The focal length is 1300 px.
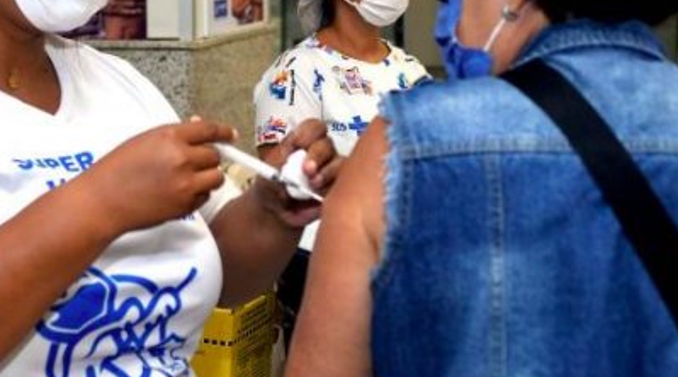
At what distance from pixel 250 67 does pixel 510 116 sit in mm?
3611

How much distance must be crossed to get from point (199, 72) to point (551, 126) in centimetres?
318

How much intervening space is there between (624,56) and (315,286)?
0.39 m

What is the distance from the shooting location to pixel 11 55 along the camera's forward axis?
1.54m

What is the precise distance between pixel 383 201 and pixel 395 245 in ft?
0.15

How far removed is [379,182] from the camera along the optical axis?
50.9 inches

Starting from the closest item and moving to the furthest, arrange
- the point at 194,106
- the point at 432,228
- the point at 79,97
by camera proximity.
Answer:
the point at 432,228 → the point at 79,97 → the point at 194,106

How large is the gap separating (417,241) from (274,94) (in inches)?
101

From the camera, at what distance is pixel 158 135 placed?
1338mm

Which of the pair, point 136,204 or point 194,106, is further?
point 194,106

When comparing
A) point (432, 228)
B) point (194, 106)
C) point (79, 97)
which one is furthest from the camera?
point (194, 106)

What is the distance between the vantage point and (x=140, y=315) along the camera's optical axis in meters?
1.45

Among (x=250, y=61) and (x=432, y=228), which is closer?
(x=432, y=228)

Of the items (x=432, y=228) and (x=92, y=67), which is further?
(x=92, y=67)

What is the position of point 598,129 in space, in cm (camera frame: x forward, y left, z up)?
(125, -24, 6)

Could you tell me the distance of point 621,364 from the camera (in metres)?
1.28

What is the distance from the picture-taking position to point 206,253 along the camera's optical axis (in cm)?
157

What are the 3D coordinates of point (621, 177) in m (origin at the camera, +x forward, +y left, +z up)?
(1.24, -0.26, 0.01)

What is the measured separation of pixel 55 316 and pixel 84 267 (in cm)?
13

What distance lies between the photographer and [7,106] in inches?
57.9

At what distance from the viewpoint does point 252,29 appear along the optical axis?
4.80 meters

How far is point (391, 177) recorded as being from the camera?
1.28 meters

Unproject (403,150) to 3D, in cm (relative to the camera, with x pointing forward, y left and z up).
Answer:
(127, -6, 4)
